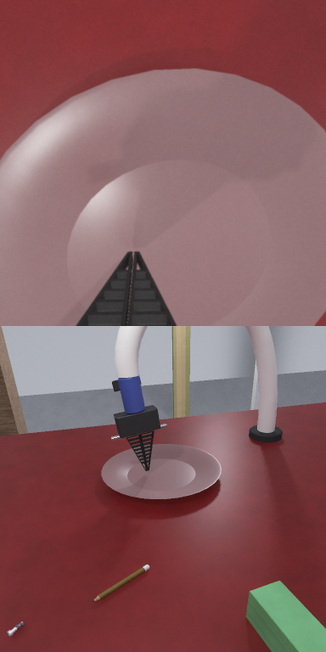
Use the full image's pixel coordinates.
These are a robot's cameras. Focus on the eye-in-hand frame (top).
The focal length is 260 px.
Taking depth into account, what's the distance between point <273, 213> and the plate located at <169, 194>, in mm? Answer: 82 mm
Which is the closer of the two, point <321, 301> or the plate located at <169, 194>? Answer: the plate located at <169, 194>
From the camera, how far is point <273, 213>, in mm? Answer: 199 mm
